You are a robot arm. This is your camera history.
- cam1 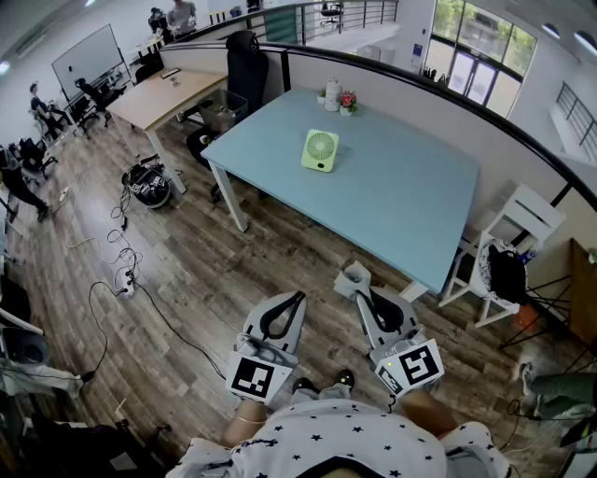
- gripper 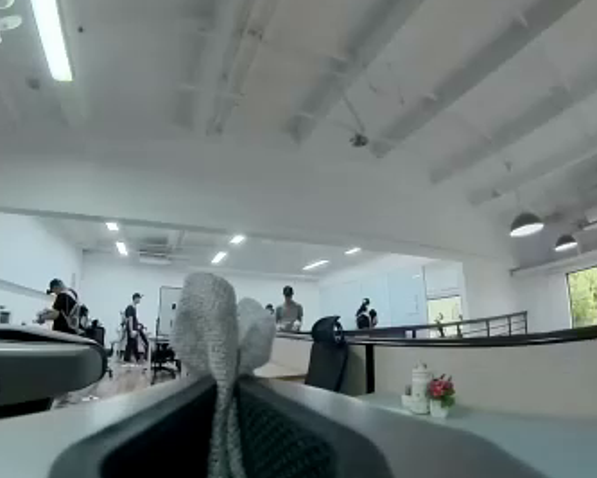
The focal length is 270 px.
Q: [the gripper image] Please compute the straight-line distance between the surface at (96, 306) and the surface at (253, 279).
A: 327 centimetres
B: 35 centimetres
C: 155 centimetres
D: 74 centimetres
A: A
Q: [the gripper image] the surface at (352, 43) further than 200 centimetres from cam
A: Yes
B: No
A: A
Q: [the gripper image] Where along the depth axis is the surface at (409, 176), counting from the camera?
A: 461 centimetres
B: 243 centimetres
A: A
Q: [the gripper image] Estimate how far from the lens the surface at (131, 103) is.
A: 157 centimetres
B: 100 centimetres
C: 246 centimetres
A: C
